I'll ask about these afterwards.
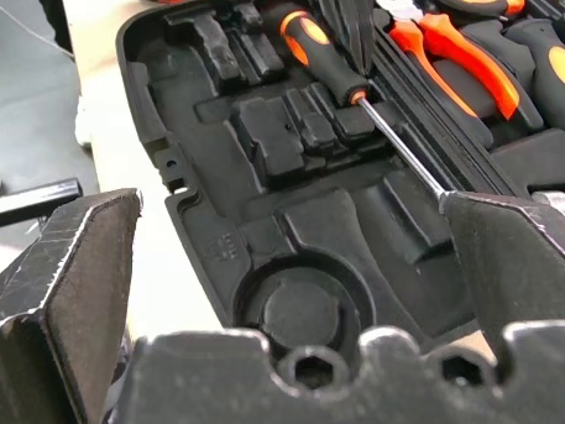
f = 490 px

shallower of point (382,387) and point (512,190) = Point (382,387)
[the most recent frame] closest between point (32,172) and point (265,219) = Point (265,219)
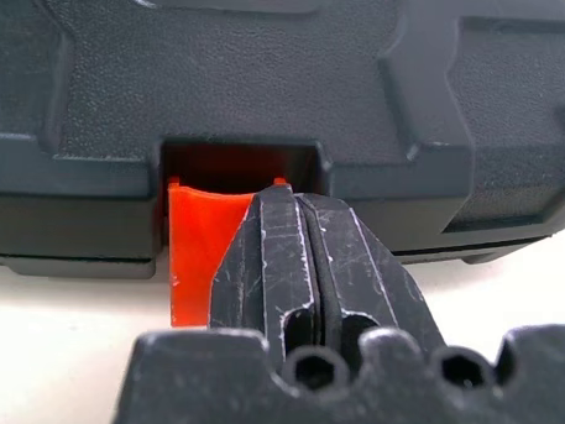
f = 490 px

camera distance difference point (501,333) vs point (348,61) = 3.1 centimetres
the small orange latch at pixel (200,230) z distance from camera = 10.6 centimetres
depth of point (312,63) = 12.4 centimetres
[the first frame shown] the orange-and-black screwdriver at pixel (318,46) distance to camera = 28.3 centimetres
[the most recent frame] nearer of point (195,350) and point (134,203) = Point (195,350)
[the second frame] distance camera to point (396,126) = 12.0 centimetres
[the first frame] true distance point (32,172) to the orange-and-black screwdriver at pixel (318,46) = 100.1 centimetres
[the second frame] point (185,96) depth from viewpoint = 11.1 centimetres
